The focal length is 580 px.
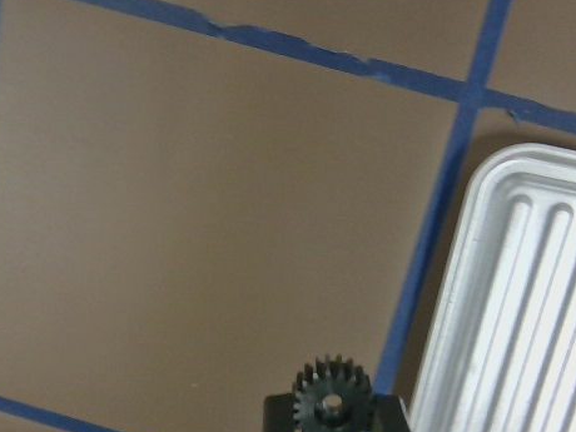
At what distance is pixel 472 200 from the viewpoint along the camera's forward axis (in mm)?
289

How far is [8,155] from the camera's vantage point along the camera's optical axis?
12.20 inches

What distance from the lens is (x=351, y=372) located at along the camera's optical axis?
0.160 metres

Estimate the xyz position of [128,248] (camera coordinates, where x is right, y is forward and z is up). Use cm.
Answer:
(-8.7, 31.5, -1.8)

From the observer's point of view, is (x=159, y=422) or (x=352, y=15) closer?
(x=352, y=15)

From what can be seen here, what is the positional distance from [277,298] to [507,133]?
14.4 cm

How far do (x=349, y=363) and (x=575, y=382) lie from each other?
0.672ft

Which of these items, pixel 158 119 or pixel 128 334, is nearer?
pixel 158 119

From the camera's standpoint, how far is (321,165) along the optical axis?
295 mm

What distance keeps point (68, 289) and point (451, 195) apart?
214 millimetres

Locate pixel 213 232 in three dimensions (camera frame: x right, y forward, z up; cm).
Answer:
(-4.0, 30.9, -0.9)

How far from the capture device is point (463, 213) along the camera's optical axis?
0.291 m

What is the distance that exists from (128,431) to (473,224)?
0.230 metres

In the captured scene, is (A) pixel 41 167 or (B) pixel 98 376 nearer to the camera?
(A) pixel 41 167

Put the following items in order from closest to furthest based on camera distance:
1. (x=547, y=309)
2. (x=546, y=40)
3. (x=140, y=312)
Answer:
(x=546, y=40), (x=547, y=309), (x=140, y=312)

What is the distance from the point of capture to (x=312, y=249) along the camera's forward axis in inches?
12.04

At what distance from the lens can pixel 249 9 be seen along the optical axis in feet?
0.924

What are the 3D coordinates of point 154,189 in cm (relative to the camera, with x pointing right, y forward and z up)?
(-7.0, 30.6, 1.4)

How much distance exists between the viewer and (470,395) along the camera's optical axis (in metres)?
0.315

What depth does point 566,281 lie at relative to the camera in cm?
29.6

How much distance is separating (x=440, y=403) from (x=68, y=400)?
214 mm

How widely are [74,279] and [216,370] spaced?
0.093 meters

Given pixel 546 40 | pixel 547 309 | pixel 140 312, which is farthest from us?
pixel 140 312
